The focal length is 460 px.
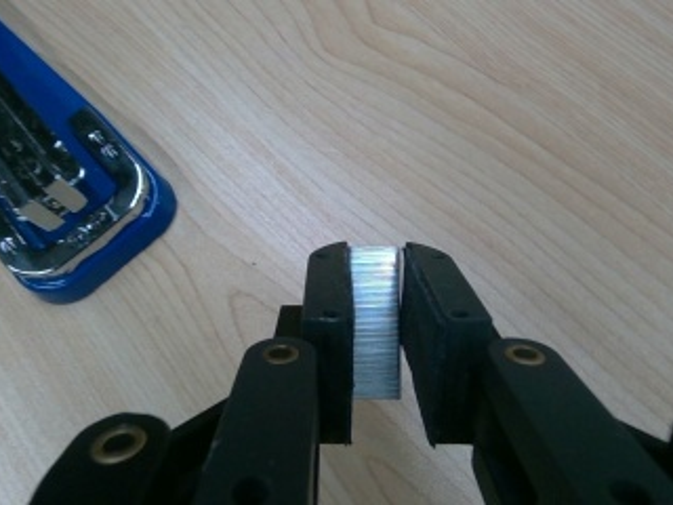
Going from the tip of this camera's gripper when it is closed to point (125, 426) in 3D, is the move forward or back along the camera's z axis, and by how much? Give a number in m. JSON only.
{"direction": "back", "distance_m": 0.052}

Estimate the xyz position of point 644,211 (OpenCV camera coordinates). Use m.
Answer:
(0.107, -0.014, 0.157)

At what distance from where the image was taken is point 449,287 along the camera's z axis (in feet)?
0.278

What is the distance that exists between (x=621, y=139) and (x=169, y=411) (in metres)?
0.183

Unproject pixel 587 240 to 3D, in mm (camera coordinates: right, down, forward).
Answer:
(85, -4, 154)

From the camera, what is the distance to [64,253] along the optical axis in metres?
0.142

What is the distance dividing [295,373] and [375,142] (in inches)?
4.75

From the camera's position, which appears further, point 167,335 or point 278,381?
point 167,335

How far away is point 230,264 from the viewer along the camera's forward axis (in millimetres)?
156

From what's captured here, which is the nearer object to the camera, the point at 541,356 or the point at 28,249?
the point at 541,356

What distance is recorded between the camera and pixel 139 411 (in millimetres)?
141

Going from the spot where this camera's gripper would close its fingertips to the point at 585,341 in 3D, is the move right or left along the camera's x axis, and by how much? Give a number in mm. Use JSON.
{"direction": "right", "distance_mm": 69}

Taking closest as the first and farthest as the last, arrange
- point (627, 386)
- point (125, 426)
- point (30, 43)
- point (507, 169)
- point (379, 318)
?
point (125, 426)
point (379, 318)
point (627, 386)
point (507, 169)
point (30, 43)

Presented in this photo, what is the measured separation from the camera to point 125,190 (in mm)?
149

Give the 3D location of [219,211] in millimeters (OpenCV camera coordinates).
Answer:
(-42, -15, 163)

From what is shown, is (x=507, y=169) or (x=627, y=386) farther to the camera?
(x=507, y=169)

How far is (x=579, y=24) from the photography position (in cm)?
18.5

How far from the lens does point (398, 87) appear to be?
0.584ft

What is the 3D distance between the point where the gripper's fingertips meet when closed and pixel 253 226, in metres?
0.064

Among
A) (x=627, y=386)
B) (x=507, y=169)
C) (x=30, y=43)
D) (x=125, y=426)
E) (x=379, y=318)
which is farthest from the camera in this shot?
(x=30, y=43)

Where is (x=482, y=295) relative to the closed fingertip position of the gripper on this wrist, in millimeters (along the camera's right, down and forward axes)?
(39, 6, 37)

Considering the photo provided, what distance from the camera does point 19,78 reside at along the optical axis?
0.168 meters

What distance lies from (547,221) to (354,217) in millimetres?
67

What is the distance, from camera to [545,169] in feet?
0.537

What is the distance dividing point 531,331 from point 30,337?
0.163 meters

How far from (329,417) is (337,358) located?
0.011 metres

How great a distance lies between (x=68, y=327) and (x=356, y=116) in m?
0.125
